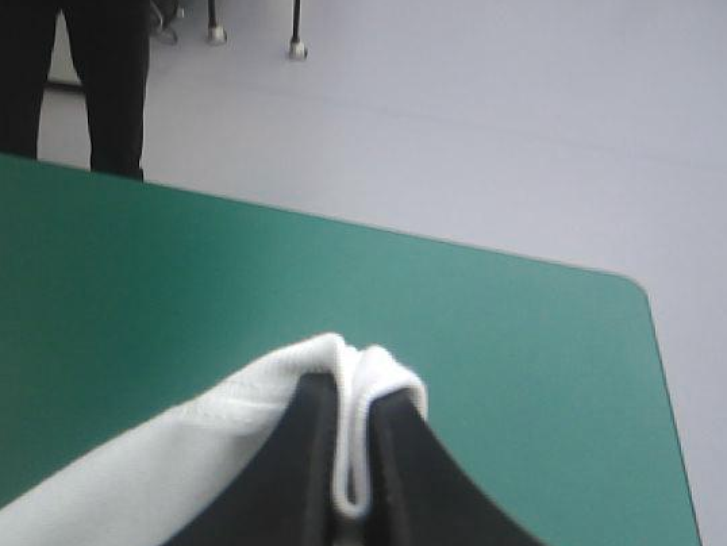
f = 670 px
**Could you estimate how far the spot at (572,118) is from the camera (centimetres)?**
Depth: 249.5 centimetres.

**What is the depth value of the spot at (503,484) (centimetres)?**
That's 60.9 centimetres.

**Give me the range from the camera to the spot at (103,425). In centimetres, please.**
The camera is 59.7 centimetres from the spot at (103,425).

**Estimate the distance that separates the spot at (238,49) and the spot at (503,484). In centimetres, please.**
The distance is about 226.9 centimetres.

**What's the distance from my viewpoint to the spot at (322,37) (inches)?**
Close to 105.8 inches.

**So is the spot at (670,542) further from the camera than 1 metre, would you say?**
No

